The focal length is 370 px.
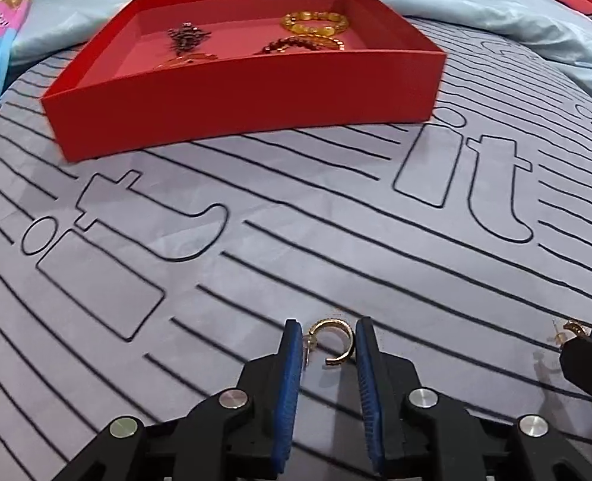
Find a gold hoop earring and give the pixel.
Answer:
[326,322]

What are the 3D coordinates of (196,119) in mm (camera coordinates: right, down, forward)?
(-58, -68, 195)

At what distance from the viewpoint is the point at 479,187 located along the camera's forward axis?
0.183m

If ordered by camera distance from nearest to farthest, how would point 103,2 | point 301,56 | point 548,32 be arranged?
point 301,56 < point 103,2 < point 548,32

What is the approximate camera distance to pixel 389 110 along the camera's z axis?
0.684 ft

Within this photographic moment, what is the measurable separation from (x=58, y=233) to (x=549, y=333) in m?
0.245

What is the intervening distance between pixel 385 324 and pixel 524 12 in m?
0.526

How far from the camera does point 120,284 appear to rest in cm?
14.8

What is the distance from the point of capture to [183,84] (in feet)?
0.573

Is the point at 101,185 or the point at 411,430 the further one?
the point at 101,185

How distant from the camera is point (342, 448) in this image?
0.108 meters

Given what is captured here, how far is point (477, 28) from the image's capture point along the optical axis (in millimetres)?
379

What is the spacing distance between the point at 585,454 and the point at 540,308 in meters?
0.071

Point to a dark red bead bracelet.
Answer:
[302,42]

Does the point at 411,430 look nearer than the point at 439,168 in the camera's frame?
Yes

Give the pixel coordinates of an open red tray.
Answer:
(243, 110)

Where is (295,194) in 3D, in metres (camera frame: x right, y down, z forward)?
(0.000, -0.023, 0.179)

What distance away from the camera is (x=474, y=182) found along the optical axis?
186 millimetres

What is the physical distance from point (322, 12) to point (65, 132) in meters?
0.308

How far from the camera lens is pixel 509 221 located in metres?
0.168
